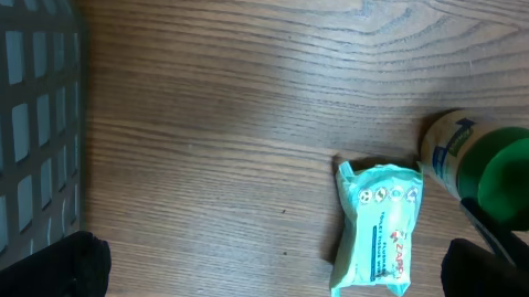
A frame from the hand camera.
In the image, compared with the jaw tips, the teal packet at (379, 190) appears higher.
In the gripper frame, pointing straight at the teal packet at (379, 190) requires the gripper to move down.
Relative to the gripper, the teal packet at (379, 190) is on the right.
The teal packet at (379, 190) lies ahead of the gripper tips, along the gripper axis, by 16.4 cm.
